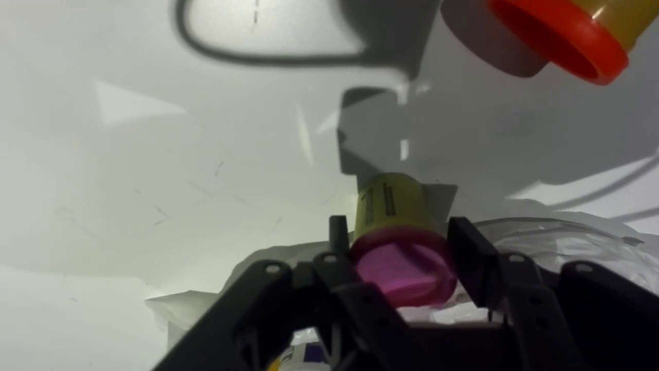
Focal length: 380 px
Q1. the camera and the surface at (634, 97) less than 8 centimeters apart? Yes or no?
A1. no

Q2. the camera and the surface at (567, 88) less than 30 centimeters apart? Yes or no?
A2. yes

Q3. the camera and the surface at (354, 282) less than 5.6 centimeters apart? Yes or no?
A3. no

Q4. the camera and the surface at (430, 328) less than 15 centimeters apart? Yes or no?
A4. yes

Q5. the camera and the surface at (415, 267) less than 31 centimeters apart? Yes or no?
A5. yes

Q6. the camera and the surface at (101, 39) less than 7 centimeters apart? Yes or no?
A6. no

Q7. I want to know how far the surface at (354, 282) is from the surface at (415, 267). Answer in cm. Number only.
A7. 4.8

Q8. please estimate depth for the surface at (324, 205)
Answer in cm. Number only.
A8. 21.4

